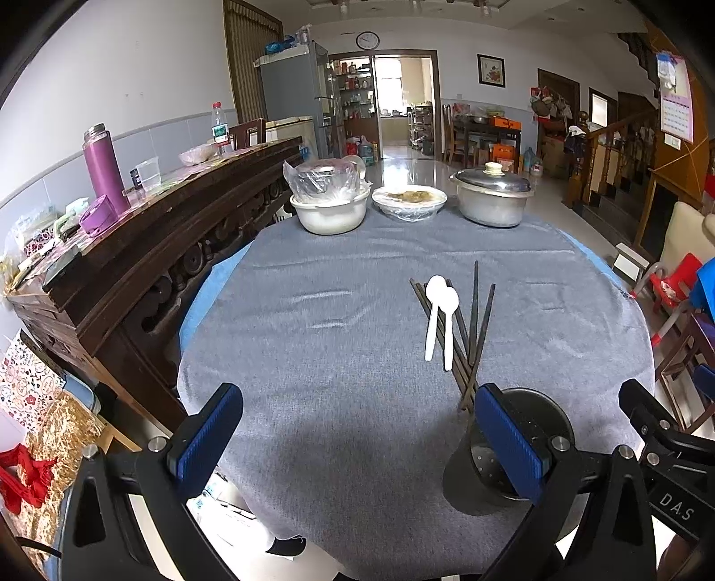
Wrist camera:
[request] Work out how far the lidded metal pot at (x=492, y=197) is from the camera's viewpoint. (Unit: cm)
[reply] Roughly 51.6 centimeters.
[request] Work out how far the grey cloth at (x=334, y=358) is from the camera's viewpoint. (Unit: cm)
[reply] Roughly 32.8 centimeters.
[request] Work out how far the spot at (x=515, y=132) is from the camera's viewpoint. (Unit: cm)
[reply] Roughly 290.0 centimeters.
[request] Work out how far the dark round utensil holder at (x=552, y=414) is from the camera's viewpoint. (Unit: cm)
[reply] Roughly 14.5 centimeters.
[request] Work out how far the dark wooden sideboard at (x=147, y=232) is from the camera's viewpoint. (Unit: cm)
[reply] Roughly 32.8 centimeters.
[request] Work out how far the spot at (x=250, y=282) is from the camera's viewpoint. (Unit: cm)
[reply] Roughly 47.1 centimeters.
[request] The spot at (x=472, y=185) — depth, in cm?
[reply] That's 52.7 centimeters.
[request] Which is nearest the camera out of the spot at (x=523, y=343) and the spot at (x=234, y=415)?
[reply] The spot at (x=234, y=415) is closest.
